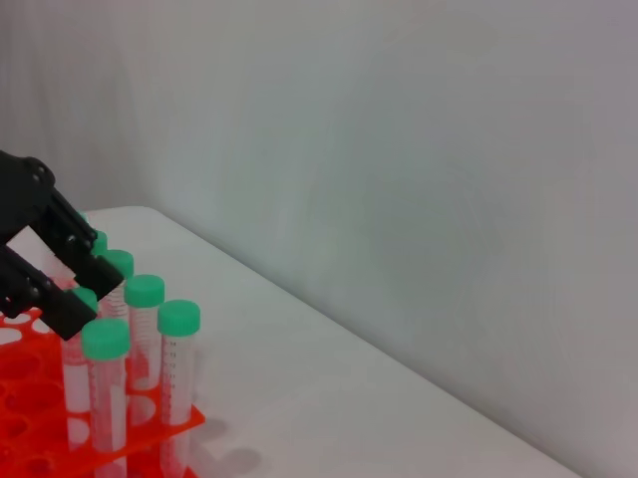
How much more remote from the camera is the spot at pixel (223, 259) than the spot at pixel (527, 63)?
9.8 in
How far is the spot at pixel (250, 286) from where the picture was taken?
21.8 in
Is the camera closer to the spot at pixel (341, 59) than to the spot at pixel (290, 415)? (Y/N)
N
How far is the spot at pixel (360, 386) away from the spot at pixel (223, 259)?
9.3 in
